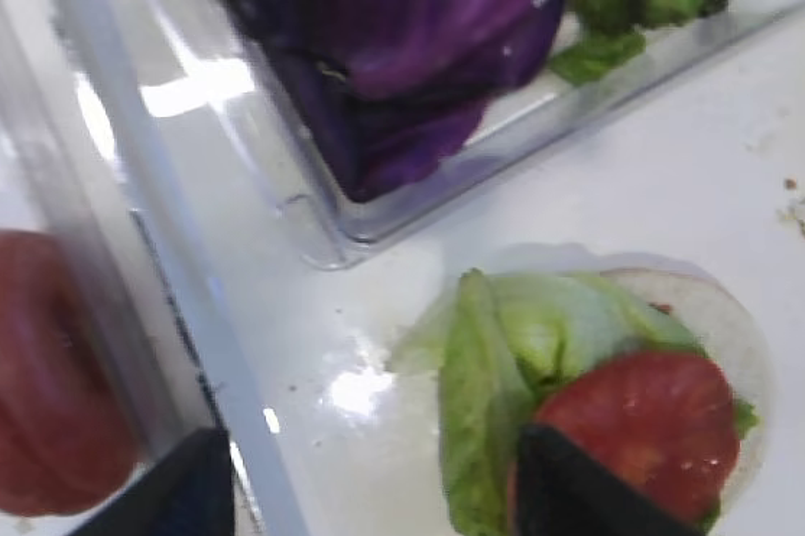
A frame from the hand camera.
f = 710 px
1. Need to know: does aligning with the round bright-red tomato slice at (652, 412) require a leftward move of the jaws? Answer yes or no.
no
2. From the tips of the fingers, how far forward along the approach axis is the round bright-red tomato slice at (652, 412)?
7.5cm
